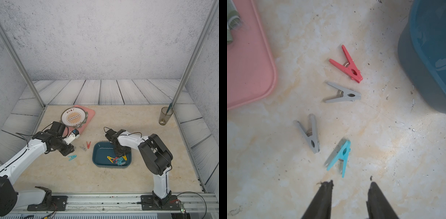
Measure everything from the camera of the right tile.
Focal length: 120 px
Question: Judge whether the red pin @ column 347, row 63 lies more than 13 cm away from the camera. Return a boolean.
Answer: true

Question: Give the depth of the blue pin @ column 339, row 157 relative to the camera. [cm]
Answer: approx. 18.6 cm

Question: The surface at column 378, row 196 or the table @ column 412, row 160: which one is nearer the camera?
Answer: the surface at column 378, row 196

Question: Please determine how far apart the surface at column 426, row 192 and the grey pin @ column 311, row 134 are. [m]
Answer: approx. 0.210 m

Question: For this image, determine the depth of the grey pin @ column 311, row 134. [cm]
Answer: approx. 19.4 cm

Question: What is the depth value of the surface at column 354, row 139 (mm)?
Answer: approx. 193 mm

